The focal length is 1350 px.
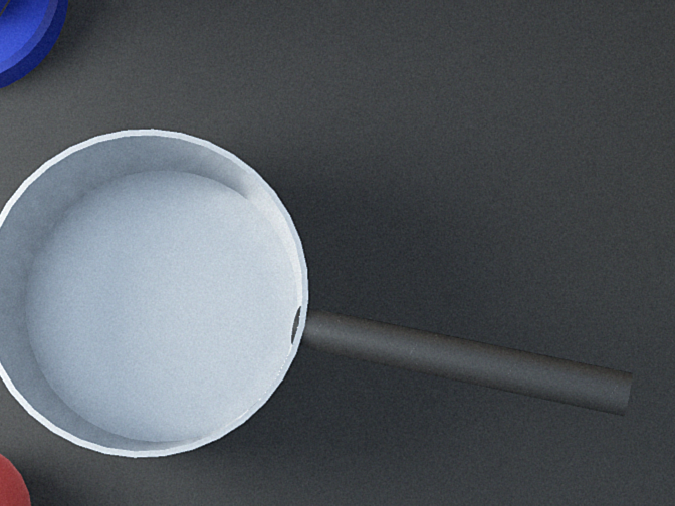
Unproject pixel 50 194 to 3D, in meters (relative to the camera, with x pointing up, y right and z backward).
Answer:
(0.032, -0.158, -0.740)

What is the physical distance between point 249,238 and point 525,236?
0.535 ft

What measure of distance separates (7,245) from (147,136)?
0.320 ft

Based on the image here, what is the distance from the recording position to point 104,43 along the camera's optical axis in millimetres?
805

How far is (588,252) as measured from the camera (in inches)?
31.42

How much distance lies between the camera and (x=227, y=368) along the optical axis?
780 millimetres

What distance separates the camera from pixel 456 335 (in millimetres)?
790

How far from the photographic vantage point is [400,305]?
0.79 metres

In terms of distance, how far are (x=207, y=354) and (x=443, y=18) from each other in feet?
0.81

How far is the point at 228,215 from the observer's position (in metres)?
0.79

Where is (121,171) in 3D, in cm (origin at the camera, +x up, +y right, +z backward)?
(4.7, -12.5, -77.8)

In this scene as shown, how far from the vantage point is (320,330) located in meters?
0.69

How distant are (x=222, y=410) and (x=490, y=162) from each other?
0.22m

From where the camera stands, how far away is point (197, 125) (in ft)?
2.63

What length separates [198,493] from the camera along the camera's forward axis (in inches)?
30.54

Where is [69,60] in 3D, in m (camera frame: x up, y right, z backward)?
(0.115, -0.160, -0.803)
